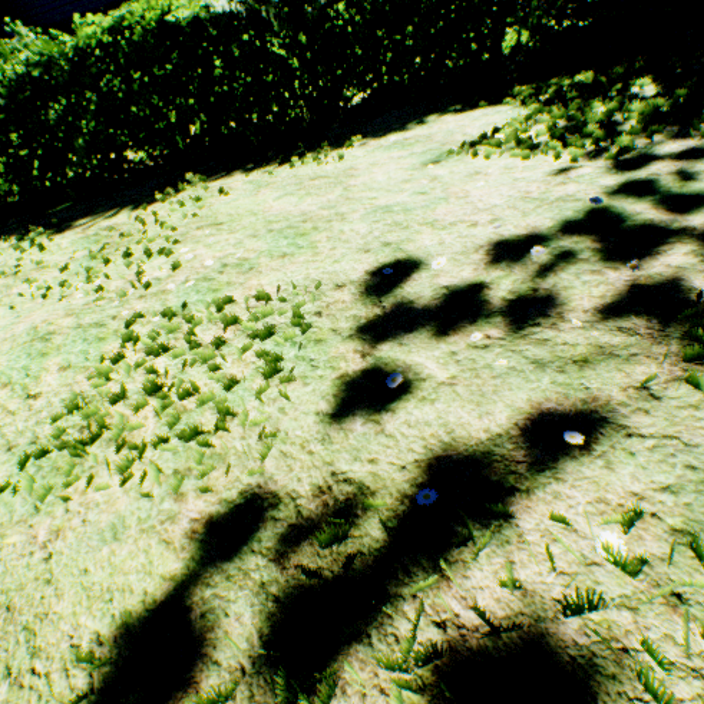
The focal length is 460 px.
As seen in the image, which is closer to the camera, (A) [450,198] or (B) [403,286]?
(B) [403,286]

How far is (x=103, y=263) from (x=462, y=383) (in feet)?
13.4

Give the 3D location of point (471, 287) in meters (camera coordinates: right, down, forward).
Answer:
(0.66, -0.38, 2.63)

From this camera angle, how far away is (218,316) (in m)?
3.07

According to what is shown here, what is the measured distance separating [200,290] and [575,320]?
2.62m

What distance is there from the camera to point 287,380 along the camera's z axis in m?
2.42

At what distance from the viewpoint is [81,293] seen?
4.27 meters

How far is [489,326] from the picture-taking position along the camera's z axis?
234 cm

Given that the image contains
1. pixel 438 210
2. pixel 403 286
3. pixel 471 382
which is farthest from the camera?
pixel 438 210

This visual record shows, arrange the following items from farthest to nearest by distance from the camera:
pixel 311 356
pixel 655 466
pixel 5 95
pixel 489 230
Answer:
pixel 5 95, pixel 489 230, pixel 311 356, pixel 655 466

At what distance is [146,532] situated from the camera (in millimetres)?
1937

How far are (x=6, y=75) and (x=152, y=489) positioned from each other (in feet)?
28.3

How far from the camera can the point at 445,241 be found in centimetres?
309

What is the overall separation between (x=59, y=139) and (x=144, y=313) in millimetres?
6148

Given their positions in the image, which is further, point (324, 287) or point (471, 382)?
point (324, 287)

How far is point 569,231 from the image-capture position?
281 cm

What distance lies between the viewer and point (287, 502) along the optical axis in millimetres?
1867

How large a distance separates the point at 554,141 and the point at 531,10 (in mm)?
4351

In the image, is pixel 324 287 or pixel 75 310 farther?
pixel 75 310

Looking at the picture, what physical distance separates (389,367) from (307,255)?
155 centimetres

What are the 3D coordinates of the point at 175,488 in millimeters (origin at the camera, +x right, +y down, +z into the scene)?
(-801, 605, 2057)

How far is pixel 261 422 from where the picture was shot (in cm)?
224

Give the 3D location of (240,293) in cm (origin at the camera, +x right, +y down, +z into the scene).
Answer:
(-84, -45, 333)
